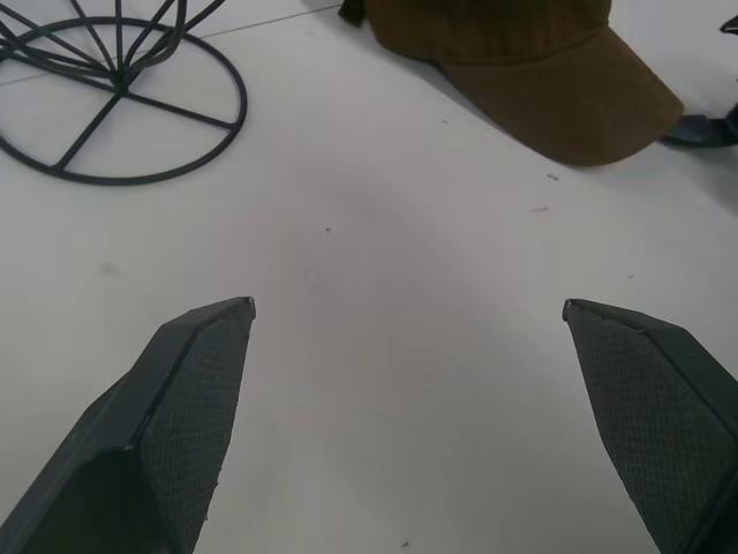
spatial distance point 197,331 to point 521,181 (centimeters): 25.2
spatial distance point 228,98 to point 672,479 (centimeters): 26.9
spatial distance point 195,52 to point 602,155 (centimeters): 26.9
